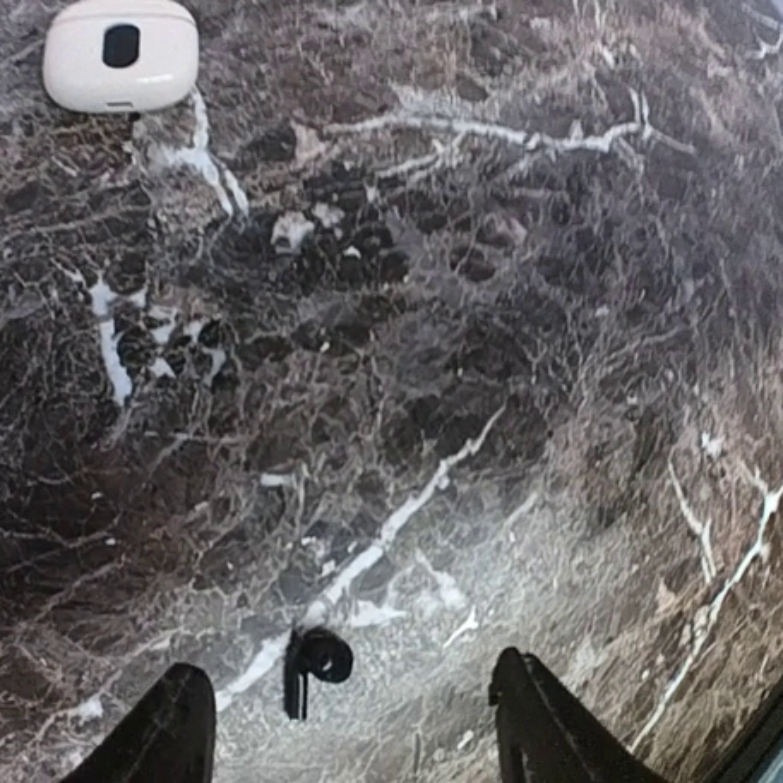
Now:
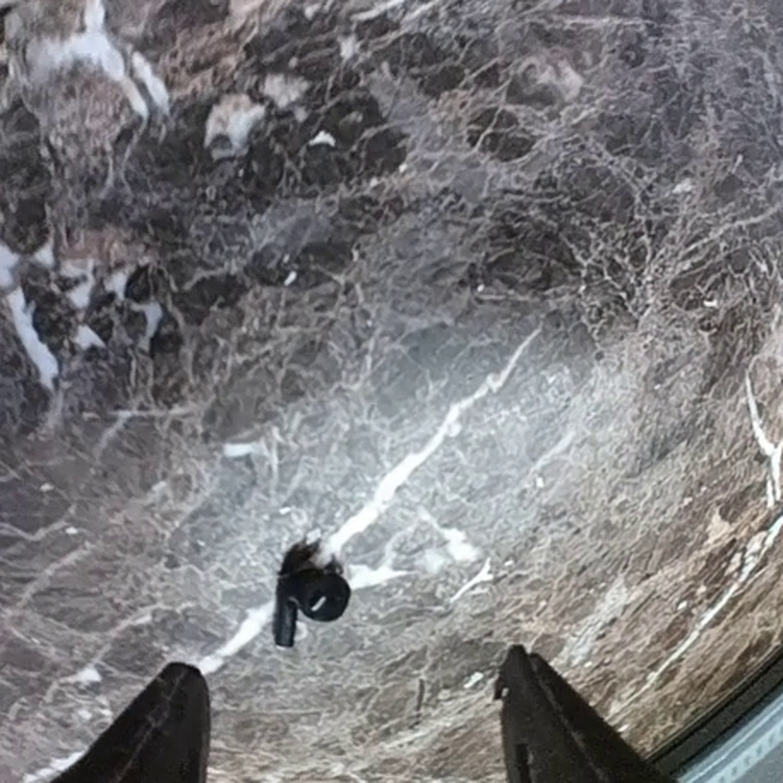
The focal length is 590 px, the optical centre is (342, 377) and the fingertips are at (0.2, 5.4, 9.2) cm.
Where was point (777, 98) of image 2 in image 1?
[668, 249]
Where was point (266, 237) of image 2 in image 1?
[309, 314]
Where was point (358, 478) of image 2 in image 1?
[367, 517]
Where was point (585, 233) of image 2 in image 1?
[533, 339]
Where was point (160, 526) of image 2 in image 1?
[195, 545]
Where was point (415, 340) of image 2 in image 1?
[413, 405]
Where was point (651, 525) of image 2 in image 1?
[608, 588]
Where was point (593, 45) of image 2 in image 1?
[533, 208]
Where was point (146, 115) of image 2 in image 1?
[231, 213]
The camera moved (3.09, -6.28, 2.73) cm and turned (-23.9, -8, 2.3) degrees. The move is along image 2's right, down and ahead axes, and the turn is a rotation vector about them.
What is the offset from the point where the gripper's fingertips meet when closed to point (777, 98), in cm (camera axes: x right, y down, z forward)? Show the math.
Match in image 1: (668, 249)
Lens distortion: too large to triangulate
Depth ~ 15.8 cm
Right of the camera ~ 16.0 cm
Down from the camera ~ -10.2 cm
Offset = (right, down, depth) - fingertips = (16.0, -10.2, 15.8) - (0.2, 5.4, 9.2) = (15.8, -15.6, 6.6) cm
Is that point where the fingertips would close? no
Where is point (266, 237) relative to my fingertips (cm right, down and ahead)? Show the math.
Match in image 1: (309, 314)
Lens distortion: small
Corrected for the turn = (309, 314) rotated by (23.9, 8, -2.3) degrees = (386, 36)
Parallax in y = 36 - 237 = -201 px
Pixels from centre = 36 - 377 = -341 px
Depth = (focal length * move down - pixels from centre * move ahead) / parallax = (590 * (-6.28) - (-341) * 2.73) / (-201) = (-3705.2 - (-930.93)) / (-201) = -2774.27 / (-201) = 13.8 cm
Right of the camera = (x - centre x) * depth / focal length = (266 - 342) * 13.8 / 590 = -1.8 cm
Down from the camera = (y - centre y) * depth / focal length = (237 - 377) * 13.8 / 590 = -3.3 cm
Offset = (right, down, depth) - fingertips = (-1.8, -3.3, 13.8) - (0.2, 5.4, 9.2) = (-2.0, -8.7, 4.6) cm
Is that point where the fingertips would close? no
